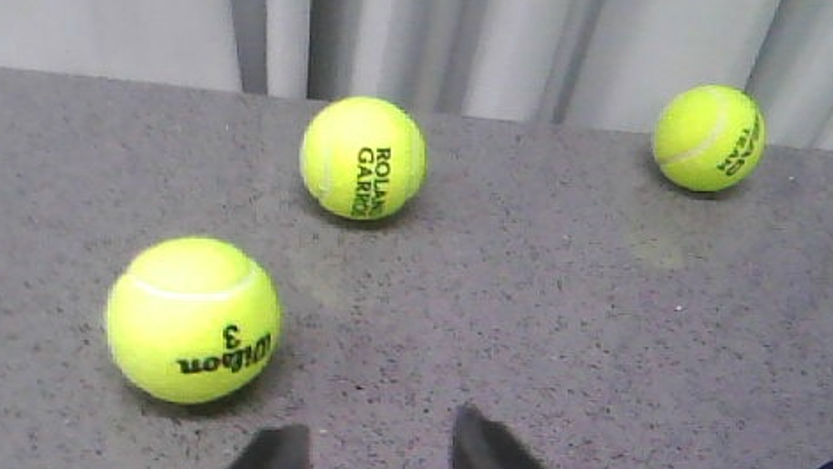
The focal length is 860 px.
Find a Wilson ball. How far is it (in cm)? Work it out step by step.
Location: (195, 321)
Endpoints: (105, 320), (282, 320)
Size in pixels = 282 - 105 = 177 px
True size ≈ 6.9 cm
Distance = focal length · true size / size in pixels = 860 · 6.9 / 177 = 33.5 cm
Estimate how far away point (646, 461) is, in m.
0.38
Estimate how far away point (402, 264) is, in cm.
46.5
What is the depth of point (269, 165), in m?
0.53
